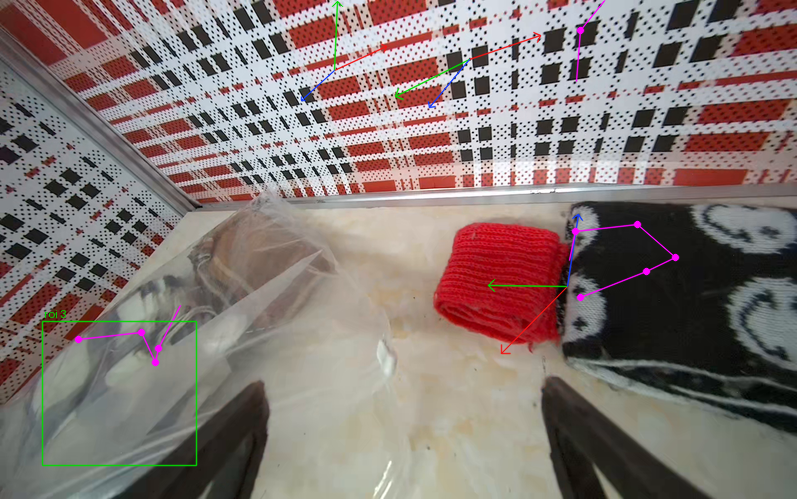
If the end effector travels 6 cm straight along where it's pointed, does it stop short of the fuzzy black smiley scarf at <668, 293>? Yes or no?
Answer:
yes
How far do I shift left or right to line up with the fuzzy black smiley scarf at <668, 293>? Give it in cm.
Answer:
right: 22.5 cm
